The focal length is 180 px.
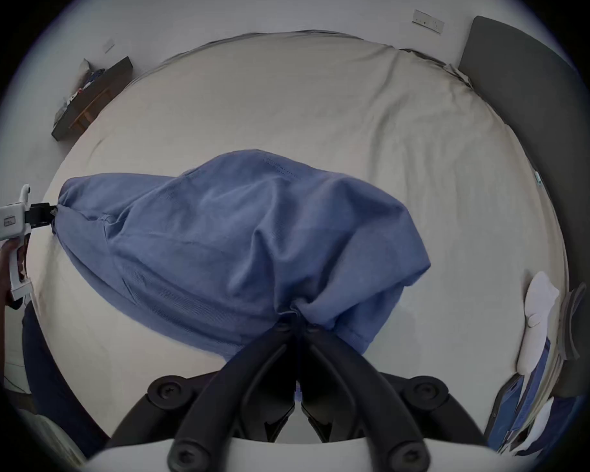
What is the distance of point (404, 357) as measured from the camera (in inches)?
4.06

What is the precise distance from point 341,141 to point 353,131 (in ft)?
0.084

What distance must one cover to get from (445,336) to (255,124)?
0.292m

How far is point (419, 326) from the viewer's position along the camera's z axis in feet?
0.362

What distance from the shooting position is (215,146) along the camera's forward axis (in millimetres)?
182

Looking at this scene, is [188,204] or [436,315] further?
[188,204]

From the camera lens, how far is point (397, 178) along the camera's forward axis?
15.7cm

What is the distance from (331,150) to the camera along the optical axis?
170 millimetres

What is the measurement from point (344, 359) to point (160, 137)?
13.09 inches

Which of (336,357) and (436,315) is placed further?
(436,315)

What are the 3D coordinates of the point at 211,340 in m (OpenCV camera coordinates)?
(-0.065, 0.080, 0.118)

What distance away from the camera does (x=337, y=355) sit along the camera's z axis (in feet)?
0.209

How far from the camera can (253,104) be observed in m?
0.213

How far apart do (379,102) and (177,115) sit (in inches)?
12.92

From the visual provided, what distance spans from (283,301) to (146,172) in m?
0.234

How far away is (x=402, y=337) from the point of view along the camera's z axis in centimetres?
10.9

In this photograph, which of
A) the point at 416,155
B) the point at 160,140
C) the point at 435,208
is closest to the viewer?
the point at 435,208

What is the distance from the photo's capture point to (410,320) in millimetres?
113

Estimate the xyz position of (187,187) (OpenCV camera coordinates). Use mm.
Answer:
(-103, -47, 152)

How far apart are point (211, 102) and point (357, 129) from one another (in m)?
0.235

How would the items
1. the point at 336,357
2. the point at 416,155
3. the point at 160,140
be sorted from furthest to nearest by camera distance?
the point at 160,140 → the point at 416,155 → the point at 336,357

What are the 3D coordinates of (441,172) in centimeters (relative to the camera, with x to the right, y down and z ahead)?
(17.0, -7.6, 16.1)

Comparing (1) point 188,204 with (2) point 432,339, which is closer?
(2) point 432,339
